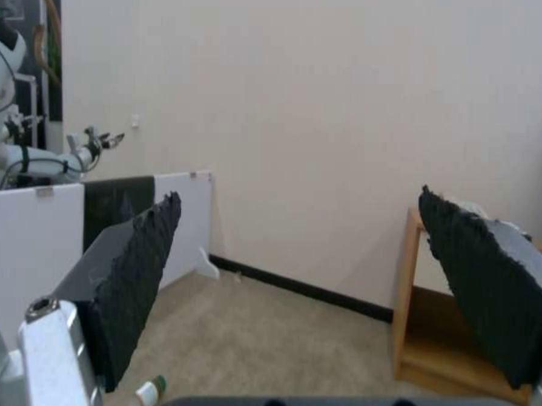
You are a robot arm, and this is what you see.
Along the viewing direction, how far away is the spot at pixel x=315, y=52? No need to be exact.
about 1.4 metres
Of the two, the spot at pixel x=427, y=376 and the spot at pixel x=239, y=201, which is closest to the camera?
the spot at pixel x=427, y=376
From the camera's point of view, is the spot at pixel x=53, y=237 more than 2 metres away? Answer yes or no.
no
What's the depth of the spot at pixel x=531, y=94 in this frame? No need to be exact.
about 1.1 metres
